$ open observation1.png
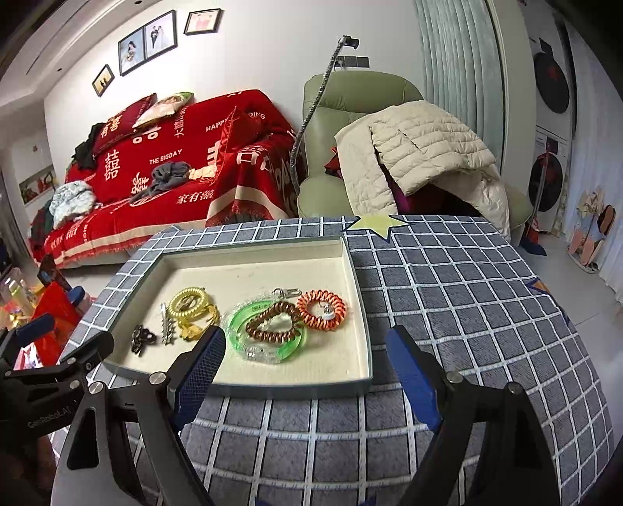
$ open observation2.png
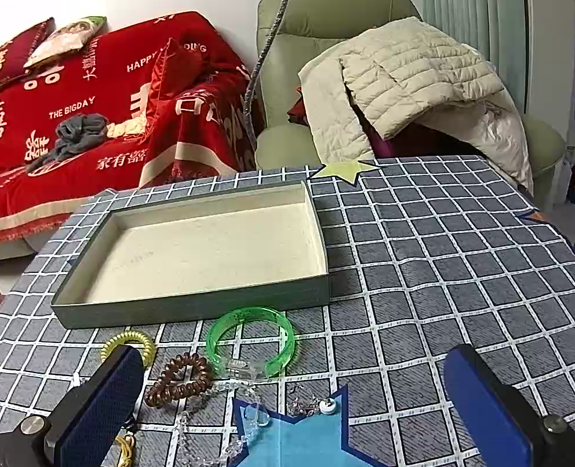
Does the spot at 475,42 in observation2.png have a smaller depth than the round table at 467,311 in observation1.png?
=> Nope
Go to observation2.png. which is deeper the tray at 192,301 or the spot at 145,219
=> The spot at 145,219
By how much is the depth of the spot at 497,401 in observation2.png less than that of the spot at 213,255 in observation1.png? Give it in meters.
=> 0.276 meters
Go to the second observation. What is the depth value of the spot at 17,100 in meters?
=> 1.504 meters
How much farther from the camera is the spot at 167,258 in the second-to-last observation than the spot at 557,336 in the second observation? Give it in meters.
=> 0.105 meters
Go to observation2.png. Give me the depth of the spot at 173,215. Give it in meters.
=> 0.493 meters
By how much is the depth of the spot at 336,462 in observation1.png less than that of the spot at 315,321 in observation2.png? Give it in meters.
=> 0.175 meters
